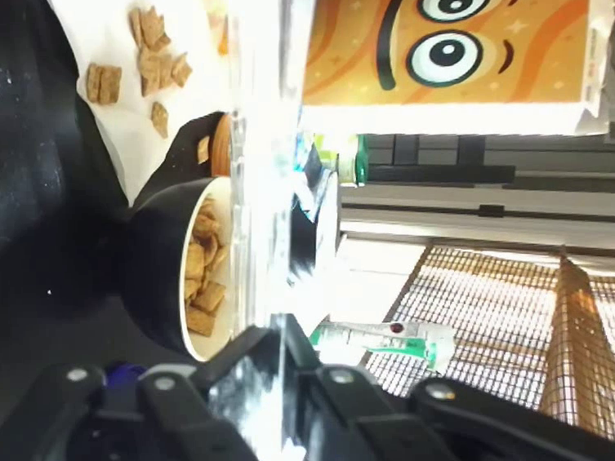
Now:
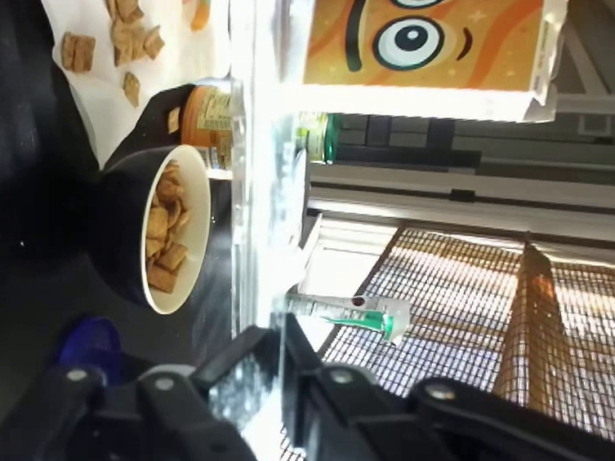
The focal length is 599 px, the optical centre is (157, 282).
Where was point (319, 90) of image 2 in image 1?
[351, 112]
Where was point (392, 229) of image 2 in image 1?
[420, 248]
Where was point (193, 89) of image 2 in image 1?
[221, 116]
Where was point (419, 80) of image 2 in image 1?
[459, 96]
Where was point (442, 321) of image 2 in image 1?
[478, 341]
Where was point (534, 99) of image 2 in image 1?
[586, 109]
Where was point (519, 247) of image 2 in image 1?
[555, 262]
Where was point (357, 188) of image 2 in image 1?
[381, 207]
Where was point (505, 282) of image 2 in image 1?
[543, 299]
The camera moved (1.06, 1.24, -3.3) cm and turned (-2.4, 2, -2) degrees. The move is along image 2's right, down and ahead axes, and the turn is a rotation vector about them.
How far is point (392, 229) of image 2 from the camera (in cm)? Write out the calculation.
Match in image 1: (420, 248)
Lens distortion: small
With the camera's turn undone = (420, 248) rotated by (2.4, -2, 2) degrees = (398, 232)
Shift in x = 398 - 392 = 6 px, too small to triangulate
Depth ≈ 245.6 cm
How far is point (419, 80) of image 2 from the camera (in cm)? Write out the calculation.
Match in image 1: (459, 96)
Lens distortion: small
With the camera's turn undone = (459, 96) rotated by (2.4, -2, 2) degrees = (444, 82)
Shift in x = 444 - 419 = 25 px
Pixels from centre = 444 - 157 = 287 px
Depth = (focal length · move right - pixels from centre · move ahead) / shift = (599 · 1.06 - 287 · (-3.3)) / 25 = (634.94 - (-947.1)) / 25 = 1582.04 / 25 = 63.3 cm
